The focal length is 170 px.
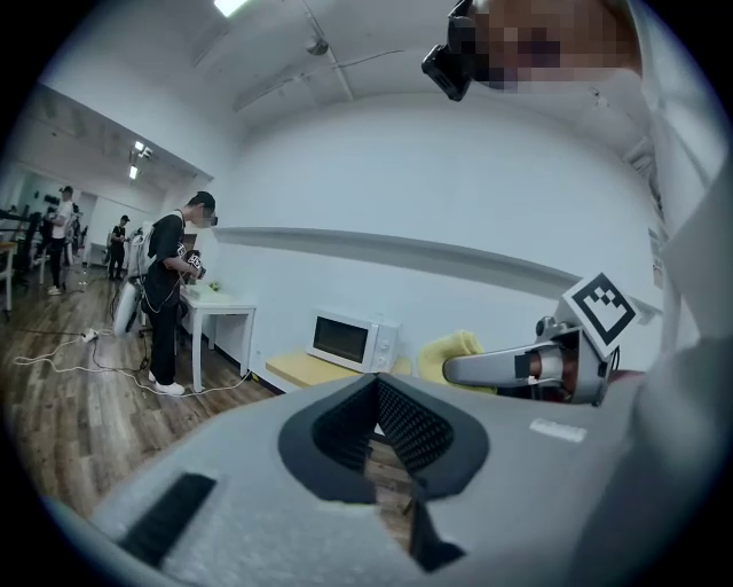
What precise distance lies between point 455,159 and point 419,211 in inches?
19.54

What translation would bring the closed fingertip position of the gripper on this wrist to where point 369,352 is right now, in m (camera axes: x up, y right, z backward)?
(-0.222, -0.009, -0.635)

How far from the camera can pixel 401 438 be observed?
7.8 cm

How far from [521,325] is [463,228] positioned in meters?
0.744

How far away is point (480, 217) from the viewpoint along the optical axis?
0.889 metres

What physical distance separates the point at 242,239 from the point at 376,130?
178.5 centimetres

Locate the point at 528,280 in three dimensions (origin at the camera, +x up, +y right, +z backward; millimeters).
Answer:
(72, 1067, -918)

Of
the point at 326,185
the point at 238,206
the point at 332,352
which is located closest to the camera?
the point at 332,352

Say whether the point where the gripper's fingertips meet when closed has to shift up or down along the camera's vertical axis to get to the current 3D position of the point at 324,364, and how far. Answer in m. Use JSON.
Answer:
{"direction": "down", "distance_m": 0.305}

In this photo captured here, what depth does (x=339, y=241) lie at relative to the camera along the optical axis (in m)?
1.320

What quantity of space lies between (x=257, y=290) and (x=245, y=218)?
762 mm

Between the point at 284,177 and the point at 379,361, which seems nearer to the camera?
the point at 379,361

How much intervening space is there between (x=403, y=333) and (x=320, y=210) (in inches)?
42.39

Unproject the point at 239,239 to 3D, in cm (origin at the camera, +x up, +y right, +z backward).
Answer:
(60.8, -151.6, -169.8)

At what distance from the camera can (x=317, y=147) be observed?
4.260ft

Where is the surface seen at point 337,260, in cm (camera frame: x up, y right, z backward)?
(23.4, -25.0, -131.0)

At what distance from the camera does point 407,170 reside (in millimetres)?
1040

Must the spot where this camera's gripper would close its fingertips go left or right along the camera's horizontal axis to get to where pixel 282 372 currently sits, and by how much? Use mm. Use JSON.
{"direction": "left", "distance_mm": 371}

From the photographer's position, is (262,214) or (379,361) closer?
(379,361)

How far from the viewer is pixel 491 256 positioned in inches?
36.10

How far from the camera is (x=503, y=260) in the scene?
927 millimetres

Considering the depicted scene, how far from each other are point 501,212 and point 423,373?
3.786 feet

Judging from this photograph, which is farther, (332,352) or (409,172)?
(409,172)

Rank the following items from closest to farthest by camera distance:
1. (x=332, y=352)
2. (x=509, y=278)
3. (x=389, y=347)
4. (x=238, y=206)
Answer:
(x=389, y=347) → (x=332, y=352) → (x=509, y=278) → (x=238, y=206)

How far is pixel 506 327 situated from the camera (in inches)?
37.09

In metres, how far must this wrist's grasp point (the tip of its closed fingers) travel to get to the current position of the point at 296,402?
0.058

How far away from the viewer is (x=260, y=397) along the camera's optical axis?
130.3 centimetres
